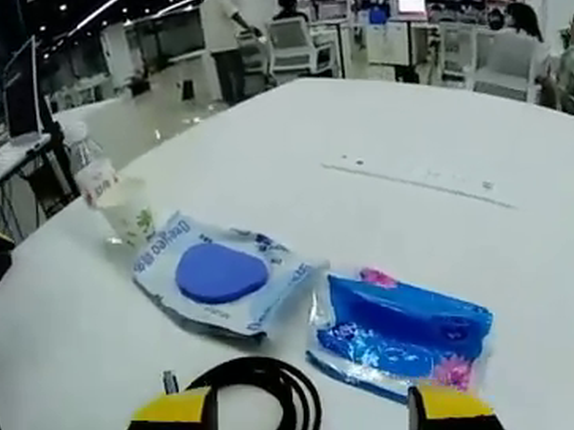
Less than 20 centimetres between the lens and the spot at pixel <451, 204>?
no
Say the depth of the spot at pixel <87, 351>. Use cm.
27.8 centimetres
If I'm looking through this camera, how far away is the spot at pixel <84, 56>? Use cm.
444.6 centimetres
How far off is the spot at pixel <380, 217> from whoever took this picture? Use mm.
380 millimetres
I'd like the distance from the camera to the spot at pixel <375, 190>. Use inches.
17.0 inches
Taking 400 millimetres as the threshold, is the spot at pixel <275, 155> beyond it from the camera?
yes
